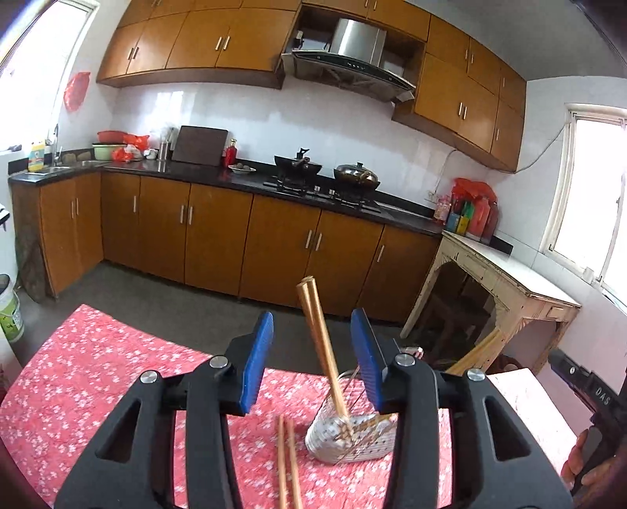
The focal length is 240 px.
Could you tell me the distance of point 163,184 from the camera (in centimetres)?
116.0

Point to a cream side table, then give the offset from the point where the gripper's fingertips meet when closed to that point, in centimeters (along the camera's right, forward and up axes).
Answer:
(509,282), offset (80.4, 61.0, -8.0)

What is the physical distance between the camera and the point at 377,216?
51.73 inches

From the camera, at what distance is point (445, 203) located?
1760 millimetres

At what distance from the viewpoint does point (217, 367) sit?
7.3 centimetres

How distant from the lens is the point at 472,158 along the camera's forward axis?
5.634 feet

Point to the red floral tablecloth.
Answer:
(98, 371)

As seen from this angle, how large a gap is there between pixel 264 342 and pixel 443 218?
205.2 cm

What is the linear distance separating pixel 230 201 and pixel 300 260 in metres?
0.52

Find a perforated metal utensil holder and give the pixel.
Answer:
[348, 440]

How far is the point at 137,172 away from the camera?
1.12 m

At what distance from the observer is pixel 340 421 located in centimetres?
22.1

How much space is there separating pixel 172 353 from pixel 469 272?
1.24m

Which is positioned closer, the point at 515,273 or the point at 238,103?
the point at 515,273

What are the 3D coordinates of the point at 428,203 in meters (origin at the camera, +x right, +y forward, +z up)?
(0.979, 1.859, 0.437)

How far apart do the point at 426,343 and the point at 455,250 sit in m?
0.63

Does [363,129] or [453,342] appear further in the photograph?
[363,129]

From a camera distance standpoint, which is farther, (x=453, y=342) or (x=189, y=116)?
(x=189, y=116)

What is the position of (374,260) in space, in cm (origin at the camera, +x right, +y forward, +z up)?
(37.1, 141.8, -3.7)

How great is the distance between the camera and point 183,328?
44.32 inches
